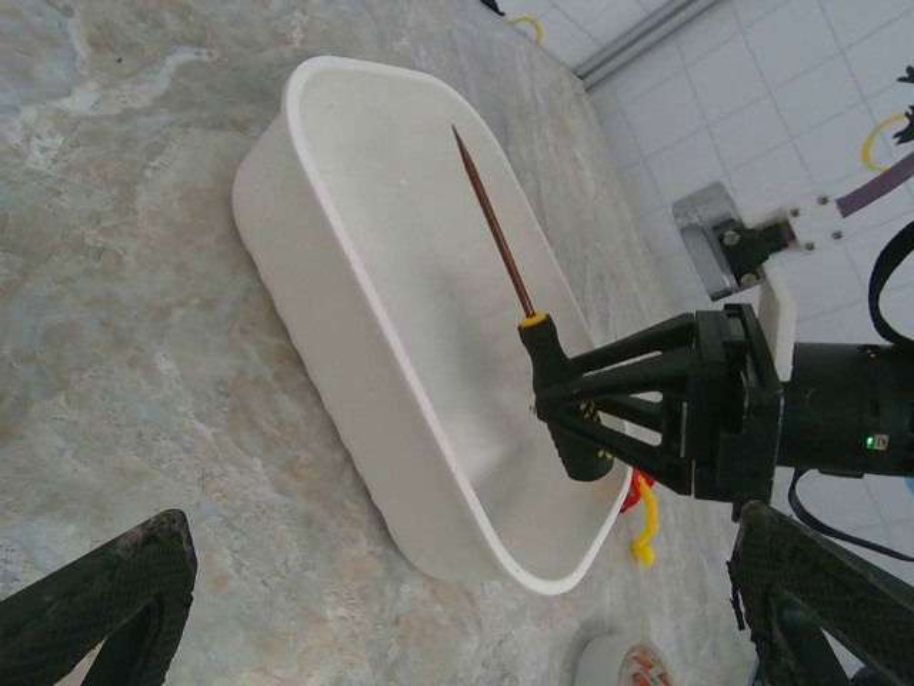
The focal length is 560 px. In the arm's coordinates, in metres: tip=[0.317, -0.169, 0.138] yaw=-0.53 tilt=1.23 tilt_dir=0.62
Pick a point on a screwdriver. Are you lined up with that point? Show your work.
Screwdriver: pixel (586, 460)
Going straight down, the gripper lands at: (138, 606)
Gap right in the picture ~ 0.165 m
Gap up in the picture ~ 0.075 m
Picture right, in the arm's axes = (cos(yaw), sin(yaw)) = (cos(-0.53), sin(-0.53)) = (0.863, -0.506)
Picture up, in the arm's axes = (-sin(yaw), cos(yaw)) = (0.506, 0.863)
Move = gap right * picture right + gap up * picture up = 0.165 * (0.863, -0.506) + 0.075 * (0.506, 0.863) = (0.180, -0.019) m
Target = tip + move = (0.317, -0.169) + (0.180, -0.019) = (0.497, -0.188) m
Distance to move = sqrt(0.180**2 + (-0.019)**2) = 0.181 m
Lined up (within 0.02 m)? 0.181 >= 0.02, so no
